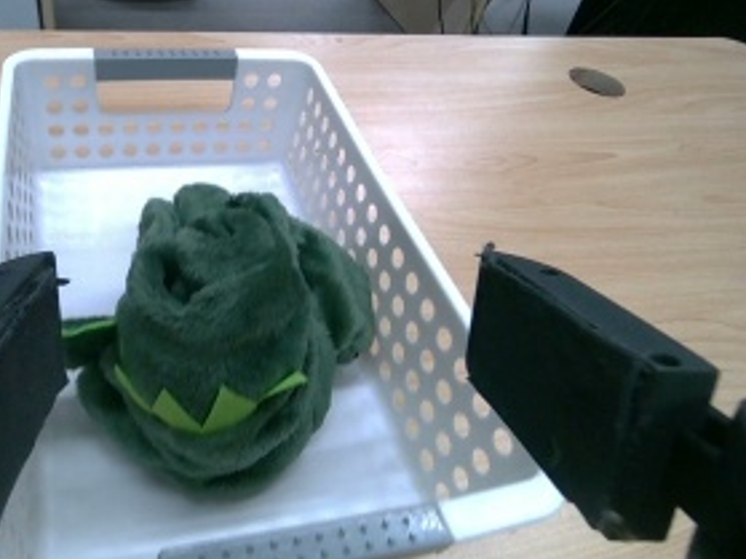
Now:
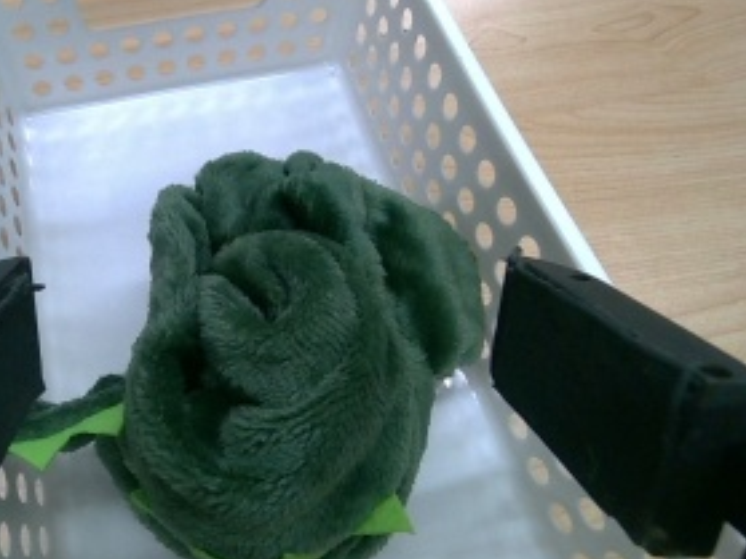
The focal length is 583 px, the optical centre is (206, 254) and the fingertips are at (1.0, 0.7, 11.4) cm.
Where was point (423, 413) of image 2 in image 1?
[324, 373]
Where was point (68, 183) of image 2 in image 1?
[70, 221]
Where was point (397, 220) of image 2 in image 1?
[311, 242]
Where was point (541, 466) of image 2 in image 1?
[413, 424]
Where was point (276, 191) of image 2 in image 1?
[229, 200]
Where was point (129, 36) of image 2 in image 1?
[129, 121]
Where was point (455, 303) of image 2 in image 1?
[350, 296]
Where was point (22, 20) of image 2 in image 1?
[56, 99]
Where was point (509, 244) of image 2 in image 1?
[399, 283]
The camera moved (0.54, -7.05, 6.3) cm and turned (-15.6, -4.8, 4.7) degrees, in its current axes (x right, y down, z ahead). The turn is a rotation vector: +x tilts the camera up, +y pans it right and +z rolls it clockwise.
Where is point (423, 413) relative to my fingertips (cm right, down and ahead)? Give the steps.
In image 1: (324, 373)
Lens distortion: small
Corrected for the turn = (324, 373) rotated by (15.6, 4.8, -4.7) degrees = (377, 201)
Disparity in y = 201 − 413 = -212 px
Pixels from centre = 201 − 254 = -53 px
Depth = (focal length × move down − pixels from centre × move ahead) / disparity = (583 × (-7.05) − (-53) × 6.3) / (-212) = (-4110.15 − (-333.9)) / (-212) = -3776.25 / (-212) = 17.8 cm
Right of the camera = (x − centre x) × depth / focal length = (423 − 206) × 17.8 / 583 = 6.6 cm
Down from the camera = (y − centre y) × depth / focal length = (413 − 254) × 17.8 / 583 = 4.9 cm
From the fingertips = (right, down, depth) − fingertips = (6.6, 4.9, 17.8) − (1.0, 0.7, 11.4) = (5.6, 4.2, 6.4) cm
Is that point where the fingertips would close? no
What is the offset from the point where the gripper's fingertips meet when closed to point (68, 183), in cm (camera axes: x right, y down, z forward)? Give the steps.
In image 1: (70, 221)
Lens distortion: small
Corrected for the turn = (70, 221) rotated by (15.6, 4.8, -4.7) degrees = (106, 67)
Disparity in y = 67 − 183 = -116 px
Pixels from centre = 67 − 254 = -187 px
Depth = (focal length × move down − pixels from centre × move ahead) / disparity = (583 × (-7.05) − (-187) × 6.3) / (-116) = (-4110.15 − (-1178.1)) / (-116) = -2932.05 / (-116) = 25.3 cm
Right of the camera = (x − centre x) × depth / focal length = (68 − 206) × 25.3 / 583 = -6.0 cm
Down from the camera = (y − centre y) × depth / focal length = (183 − 254) × 25.3 / 583 = -3.1 cm
From the fingertips = (right, down, depth) − fingertips = (-6.0, -3.1, 25.3) − (1.0, 0.7, 11.4) = (-7.0, -3.8, 13.9) cm
Is that point where the fingertips would close? no
